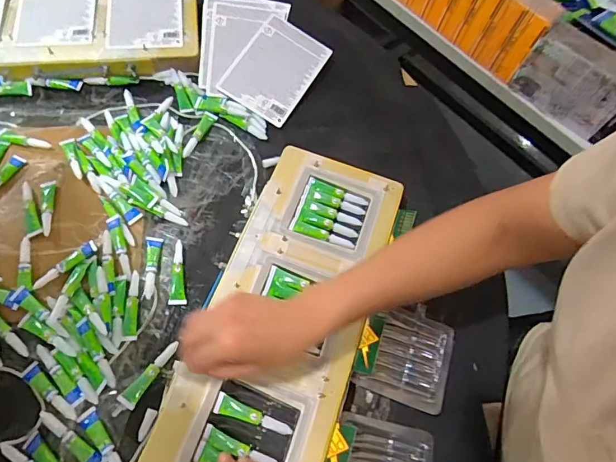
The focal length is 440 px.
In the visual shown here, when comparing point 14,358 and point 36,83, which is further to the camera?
point 36,83

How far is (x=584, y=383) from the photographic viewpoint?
1.023 ft

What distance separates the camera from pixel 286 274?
52.3cm

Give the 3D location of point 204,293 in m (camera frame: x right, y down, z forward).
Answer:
(-0.126, 0.076, 0.536)

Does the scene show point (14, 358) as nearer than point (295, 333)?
No

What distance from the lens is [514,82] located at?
2.358ft

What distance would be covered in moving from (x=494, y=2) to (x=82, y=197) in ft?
2.175

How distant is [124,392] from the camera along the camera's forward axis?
0.472m

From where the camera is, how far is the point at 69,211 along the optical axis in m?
0.550

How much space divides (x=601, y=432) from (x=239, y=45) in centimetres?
62.9

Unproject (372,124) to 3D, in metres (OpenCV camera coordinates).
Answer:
(0.097, -0.164, 0.683)

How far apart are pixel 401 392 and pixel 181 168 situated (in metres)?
0.397

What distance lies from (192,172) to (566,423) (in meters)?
0.496

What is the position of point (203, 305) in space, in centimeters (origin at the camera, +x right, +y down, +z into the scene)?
(-12.3, 8.7, 51.4)

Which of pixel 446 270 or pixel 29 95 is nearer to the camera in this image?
pixel 446 270

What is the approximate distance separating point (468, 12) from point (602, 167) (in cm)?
50.6

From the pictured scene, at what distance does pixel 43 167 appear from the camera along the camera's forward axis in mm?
574

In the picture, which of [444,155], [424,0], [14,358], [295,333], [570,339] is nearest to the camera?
[570,339]

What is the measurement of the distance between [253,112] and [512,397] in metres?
0.488

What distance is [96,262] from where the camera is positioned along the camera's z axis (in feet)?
1.700

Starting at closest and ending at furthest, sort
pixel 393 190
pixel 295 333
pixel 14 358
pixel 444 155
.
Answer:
1. pixel 295 333
2. pixel 14 358
3. pixel 393 190
4. pixel 444 155

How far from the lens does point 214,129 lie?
638 mm

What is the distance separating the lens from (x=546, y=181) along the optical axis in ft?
1.303
